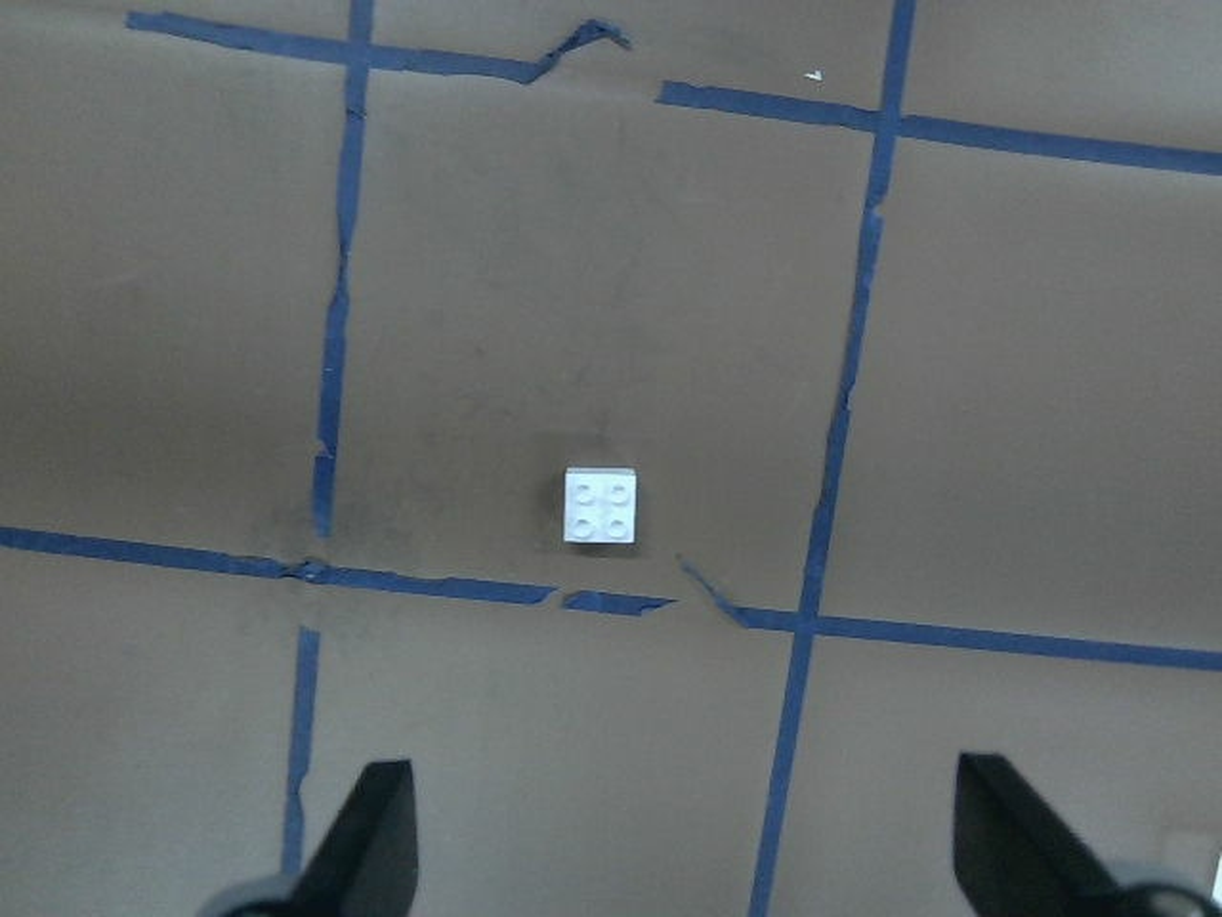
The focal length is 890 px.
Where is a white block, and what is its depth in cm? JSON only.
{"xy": [600, 495], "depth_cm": 39.7}
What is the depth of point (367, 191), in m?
0.396
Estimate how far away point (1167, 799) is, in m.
0.450
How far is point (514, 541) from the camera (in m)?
0.420
